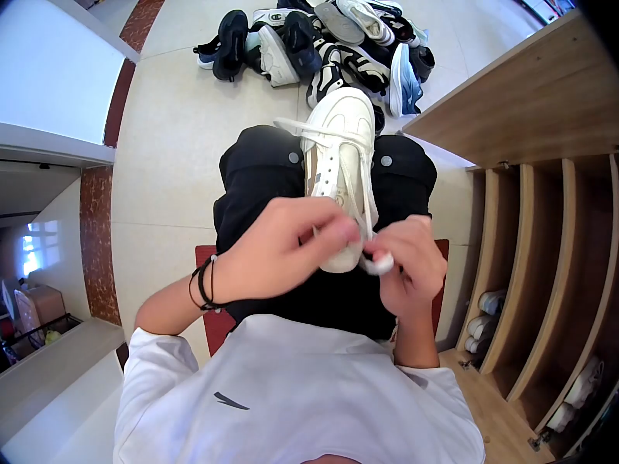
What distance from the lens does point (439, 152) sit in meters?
0.826

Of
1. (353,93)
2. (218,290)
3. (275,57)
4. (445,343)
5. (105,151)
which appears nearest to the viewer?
(218,290)

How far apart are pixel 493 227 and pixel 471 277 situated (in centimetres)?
28.2

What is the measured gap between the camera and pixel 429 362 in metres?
0.317

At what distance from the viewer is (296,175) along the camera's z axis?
11.77 inches

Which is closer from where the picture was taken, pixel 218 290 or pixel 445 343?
pixel 218 290

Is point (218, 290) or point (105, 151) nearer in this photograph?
point (218, 290)

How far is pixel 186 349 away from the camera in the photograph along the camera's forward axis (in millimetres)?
288

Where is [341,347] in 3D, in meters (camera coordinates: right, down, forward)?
(0.056, 0.189, 0.358)

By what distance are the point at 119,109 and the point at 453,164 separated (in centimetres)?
145.6

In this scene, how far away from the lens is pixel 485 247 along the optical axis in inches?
27.71

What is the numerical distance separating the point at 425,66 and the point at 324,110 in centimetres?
76.0

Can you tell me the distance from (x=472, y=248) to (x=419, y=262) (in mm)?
895

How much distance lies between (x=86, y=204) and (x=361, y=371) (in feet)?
4.249

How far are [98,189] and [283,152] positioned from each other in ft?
3.499

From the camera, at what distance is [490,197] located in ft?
2.242

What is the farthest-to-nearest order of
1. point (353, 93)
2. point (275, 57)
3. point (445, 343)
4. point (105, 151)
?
point (445, 343)
point (105, 151)
point (275, 57)
point (353, 93)

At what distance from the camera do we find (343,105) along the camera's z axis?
263 mm

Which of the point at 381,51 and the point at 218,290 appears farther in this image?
the point at 381,51

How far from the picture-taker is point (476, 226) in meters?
0.844

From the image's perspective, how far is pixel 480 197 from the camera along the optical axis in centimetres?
83.4

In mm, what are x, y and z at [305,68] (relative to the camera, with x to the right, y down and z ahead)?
(-2, -510, 622)

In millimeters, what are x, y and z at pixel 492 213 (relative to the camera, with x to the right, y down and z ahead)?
(675, -67, 684)
